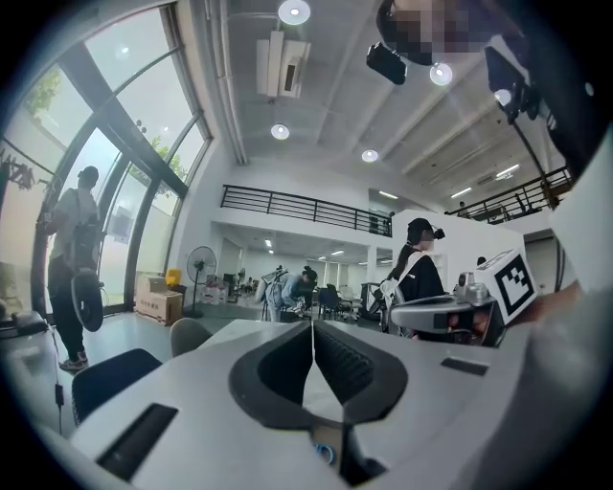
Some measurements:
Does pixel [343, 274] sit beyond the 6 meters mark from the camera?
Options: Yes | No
Yes
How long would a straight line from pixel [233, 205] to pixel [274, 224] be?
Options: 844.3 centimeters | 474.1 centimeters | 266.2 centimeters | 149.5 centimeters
149.5 centimeters
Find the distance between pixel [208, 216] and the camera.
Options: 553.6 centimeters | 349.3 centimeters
349.3 centimeters
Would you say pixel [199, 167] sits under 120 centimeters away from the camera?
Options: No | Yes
No
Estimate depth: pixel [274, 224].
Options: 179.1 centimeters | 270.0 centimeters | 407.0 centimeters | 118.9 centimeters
407.0 centimeters
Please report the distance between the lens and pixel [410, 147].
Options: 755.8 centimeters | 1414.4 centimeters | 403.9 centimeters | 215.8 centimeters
403.9 centimeters
